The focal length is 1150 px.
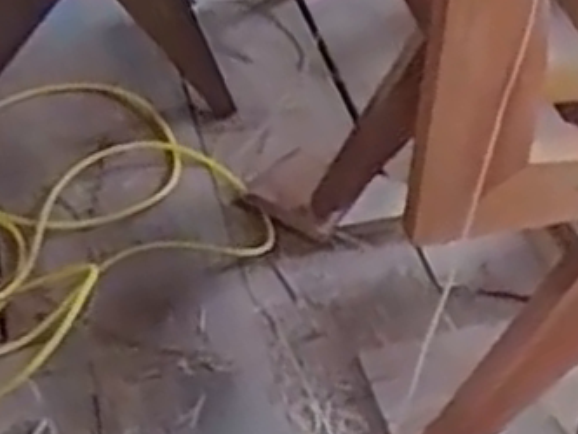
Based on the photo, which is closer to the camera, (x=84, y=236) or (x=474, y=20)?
(x=474, y=20)

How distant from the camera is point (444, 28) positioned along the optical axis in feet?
2.893

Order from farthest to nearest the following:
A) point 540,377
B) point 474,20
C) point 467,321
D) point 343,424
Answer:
point 467,321, point 343,424, point 540,377, point 474,20

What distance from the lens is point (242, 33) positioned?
192.9 cm

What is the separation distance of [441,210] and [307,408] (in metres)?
0.433

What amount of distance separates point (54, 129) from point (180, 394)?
0.602 m

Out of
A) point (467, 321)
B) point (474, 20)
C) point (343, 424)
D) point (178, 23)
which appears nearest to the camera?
point (474, 20)

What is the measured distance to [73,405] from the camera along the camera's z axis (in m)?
1.298

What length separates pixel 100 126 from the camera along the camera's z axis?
1793mm

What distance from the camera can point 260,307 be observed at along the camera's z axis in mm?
1442

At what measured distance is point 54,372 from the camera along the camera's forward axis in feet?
4.277

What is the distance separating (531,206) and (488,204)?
0.041 m

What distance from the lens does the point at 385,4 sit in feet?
6.186

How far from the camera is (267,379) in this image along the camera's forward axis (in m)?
1.360

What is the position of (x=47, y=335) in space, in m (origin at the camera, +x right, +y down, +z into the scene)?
(-0.282, 0.137, 1.354)

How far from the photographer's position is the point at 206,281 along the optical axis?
1.450 metres

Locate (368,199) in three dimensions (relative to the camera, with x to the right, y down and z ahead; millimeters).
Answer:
(106, -24, 1532)

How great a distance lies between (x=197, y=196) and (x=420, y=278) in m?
0.327

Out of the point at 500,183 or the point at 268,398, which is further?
the point at 268,398

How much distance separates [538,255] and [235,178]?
440 millimetres

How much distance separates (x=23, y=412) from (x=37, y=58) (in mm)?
587

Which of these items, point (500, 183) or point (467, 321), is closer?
point (500, 183)

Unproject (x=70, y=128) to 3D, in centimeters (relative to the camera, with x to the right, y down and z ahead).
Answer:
(-34.0, -13.8, 177.8)
